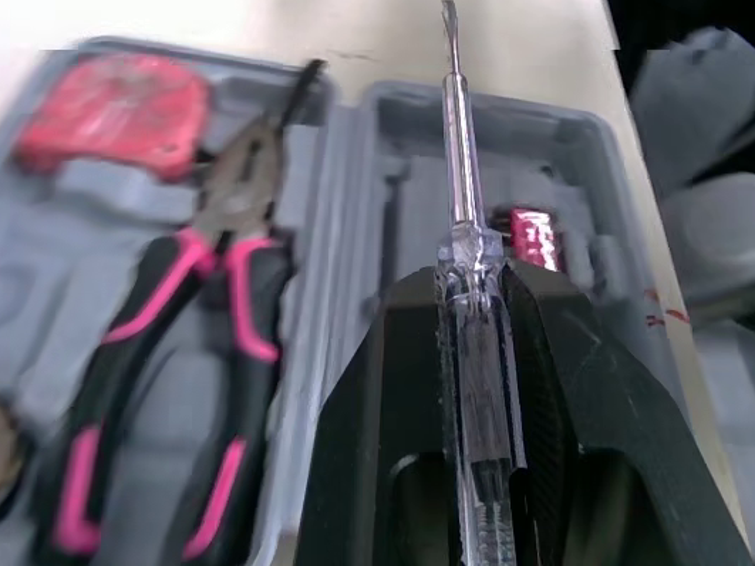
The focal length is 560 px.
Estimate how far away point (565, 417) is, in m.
0.060
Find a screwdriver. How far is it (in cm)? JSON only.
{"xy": [491, 396], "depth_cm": 7.7}
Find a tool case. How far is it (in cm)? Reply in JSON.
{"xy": [51, 256], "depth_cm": 18.7}
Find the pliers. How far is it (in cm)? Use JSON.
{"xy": [181, 263], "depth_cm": 17.7}
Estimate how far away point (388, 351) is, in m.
0.070
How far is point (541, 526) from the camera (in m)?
0.063
